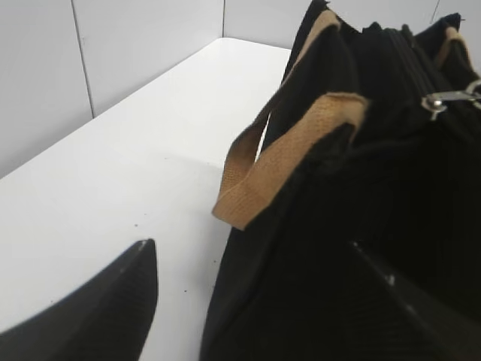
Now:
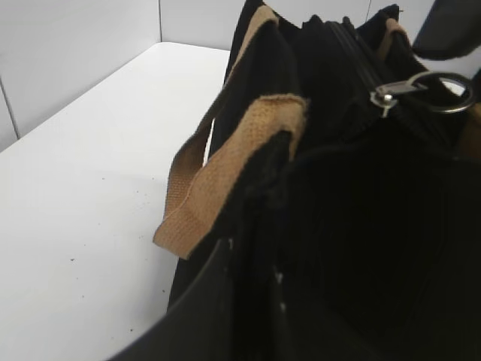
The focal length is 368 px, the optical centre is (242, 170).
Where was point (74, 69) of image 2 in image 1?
[144, 58]
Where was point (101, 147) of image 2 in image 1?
[164, 131]
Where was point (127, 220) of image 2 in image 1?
[184, 197]
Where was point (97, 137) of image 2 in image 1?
[161, 121]
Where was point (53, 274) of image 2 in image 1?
[120, 236]
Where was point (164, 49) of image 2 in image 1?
[225, 44]
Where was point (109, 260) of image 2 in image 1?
[167, 229]
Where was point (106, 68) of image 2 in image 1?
[171, 60]
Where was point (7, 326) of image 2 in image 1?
[80, 274]
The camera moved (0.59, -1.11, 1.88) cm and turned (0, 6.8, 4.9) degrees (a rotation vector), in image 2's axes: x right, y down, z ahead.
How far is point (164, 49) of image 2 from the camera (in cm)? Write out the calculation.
Match in image 1: (225, 44)
Lens distortion: small
Corrected for the turn = (225, 44) rotated by (0, -6.8, -4.9) degrees = (170, 46)
Parallax in x = 170 − 164 = 6 px, too small to triangulate
Depth by eye ≈ 63.7 cm
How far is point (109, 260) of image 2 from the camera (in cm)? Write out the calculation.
Match in image 1: (167, 229)
Lens distortion: small
Corrected for the turn = (167, 229) rotated by (0, -6.8, -4.9) degrees = (126, 239)
Parallax in y = 239 − 260 = -21 px
Pixels from centre = 239 − 170 = 69 px
Depth = (focal length × move down − pixels from centre × move ahead) ÷ parallax = (368 × (-1.11) − 69 × 1.88) ÷ (-21) = (-408.48 − 129.72) ÷ (-21) = -538.2 ÷ (-21) = 25.6 cm
